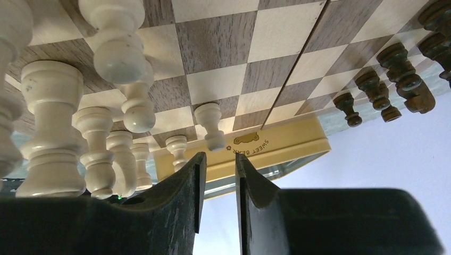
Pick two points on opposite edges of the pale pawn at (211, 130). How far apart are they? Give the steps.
True span ≈ 2.9 cm
Endpoints: (205, 103), (216, 150)
Span in the image = √((216 − 205)² + (150 − 103)²) = 48 px
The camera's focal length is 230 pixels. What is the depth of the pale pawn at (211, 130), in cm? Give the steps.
Distance = focal length × true span ÷ span in the image = 230 × 2.9 ÷ 48 = 13.9 cm
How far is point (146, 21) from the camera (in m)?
0.07
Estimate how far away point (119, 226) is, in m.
0.04
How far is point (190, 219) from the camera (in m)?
0.10
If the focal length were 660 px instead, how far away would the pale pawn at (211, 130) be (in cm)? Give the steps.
Distance = focal length × true span ÷ span in the image = 660 × 2.9 ÷ 48 = 39.9 cm
